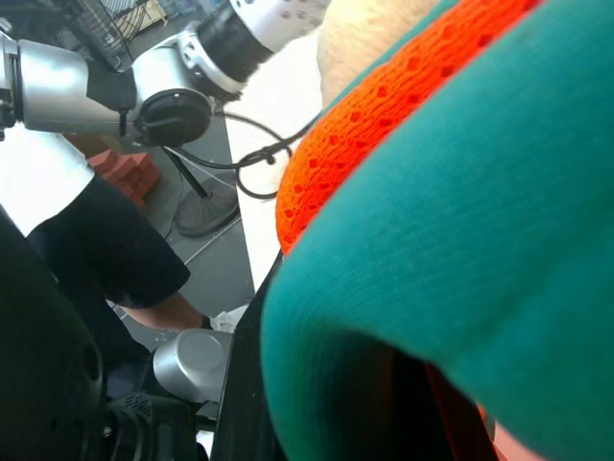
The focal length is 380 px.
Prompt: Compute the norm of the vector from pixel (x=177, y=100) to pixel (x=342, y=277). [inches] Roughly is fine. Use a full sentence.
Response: The estimated distance from pixel (x=342, y=277) to pixel (x=177, y=100) is 12 inches.

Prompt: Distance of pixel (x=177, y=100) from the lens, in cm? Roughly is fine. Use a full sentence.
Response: The camera is separated from pixel (x=177, y=100) by 31 centimeters.

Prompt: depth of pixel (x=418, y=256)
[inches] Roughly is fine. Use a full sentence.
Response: Measured from the camera, pixel (x=418, y=256) is 2 inches away.

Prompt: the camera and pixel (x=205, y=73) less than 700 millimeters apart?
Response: yes

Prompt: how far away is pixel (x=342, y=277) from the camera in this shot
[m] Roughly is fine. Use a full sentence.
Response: Along the camera's viewing axis, pixel (x=342, y=277) is 0.05 meters out.

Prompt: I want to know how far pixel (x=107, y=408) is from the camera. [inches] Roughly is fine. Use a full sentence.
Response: From where the picture was taken, pixel (x=107, y=408) is about 12 inches away.

